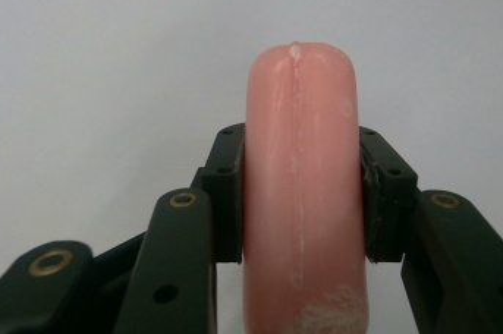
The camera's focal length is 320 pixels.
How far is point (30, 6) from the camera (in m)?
0.197
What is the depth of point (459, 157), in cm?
16.7
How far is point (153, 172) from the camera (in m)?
0.167
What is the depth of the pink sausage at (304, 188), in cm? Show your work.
Actual span ≈ 2.9 cm
Edges: (245, 188), (360, 188)
Apparent span = 360 − 245 = 115 px
Depth = focal length × actual span / apparent span = 320 × 2.9 / 115 = 8.1 cm
